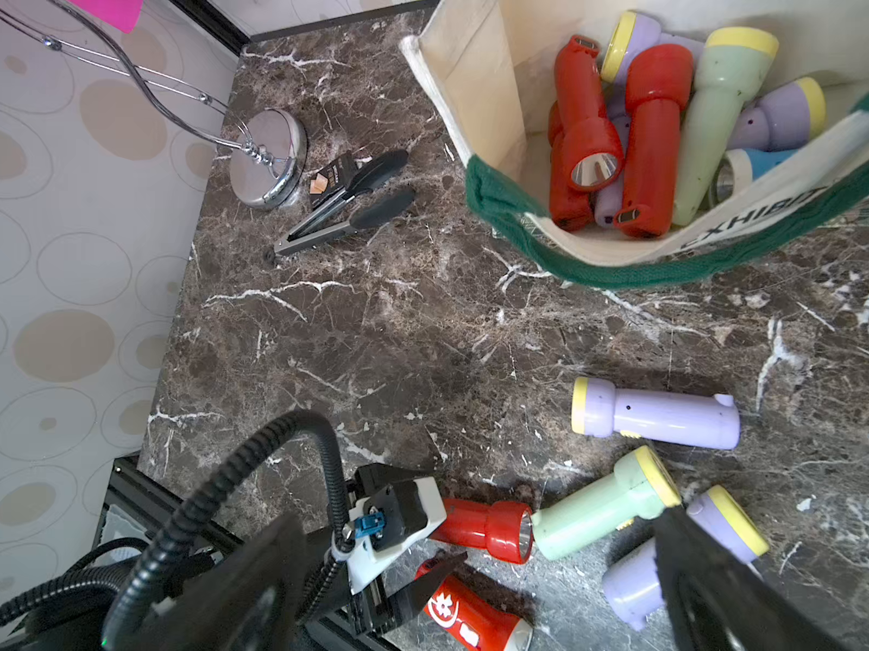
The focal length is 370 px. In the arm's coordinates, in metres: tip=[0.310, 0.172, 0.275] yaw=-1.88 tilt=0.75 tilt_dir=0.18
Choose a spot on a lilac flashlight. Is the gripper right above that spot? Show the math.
Lilac flashlight: pixel (681, 419)
Where the gripper would land: (589, 439)
Offset right in the image ≈ 0.069 m
Offset up in the image ≈ 0.018 m
Image right, in the arm's axes = (cos(yaw), sin(yaw)) = (cos(-1.88), sin(-1.88)) = (-0.304, -0.953)
Image up, in the arm's axes = (-sin(yaw), cos(yaw)) = (0.953, -0.304)
Move = offset right × image right + offset up × image up = 0.069 × (-0.304, -0.953) + 0.018 × (0.953, -0.304) = (-0.004, -0.071) m
Goal = tip + move = (0.310, 0.172) + (-0.004, -0.071) = (0.306, 0.101) m
Length of the move = √((-0.004)² + (-0.071)²) = 0.071 m
Lined up (within 0.02 m)? 0.071 ≥ 0.02, so no
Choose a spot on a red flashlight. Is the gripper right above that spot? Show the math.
Red flashlight: pixel (591, 168)
Where the gripper would land: (589, 439)
Offset right in the image ≈ 0.016 m
Offset up in the image ≈ 0.195 m
Image right, in the arm's axes = (cos(yaw), sin(yaw)) = (cos(-1.88), sin(-1.88)) = (-0.304, -0.953)
Image up, in the arm's axes = (-sin(yaw), cos(yaw)) = (0.953, -0.304)
Move = offset right × image right + offset up × image up = 0.016 × (-0.304, -0.953) + 0.195 × (0.953, -0.304) = (0.181, -0.075) m
Goal = tip + move = (0.310, 0.172) + (0.181, -0.075) = (0.491, 0.097) m
Length of the move = √(0.181² + (-0.075)²) = 0.196 m
Lined up (within 0.02 m)? 0.196 ≥ 0.02, so no
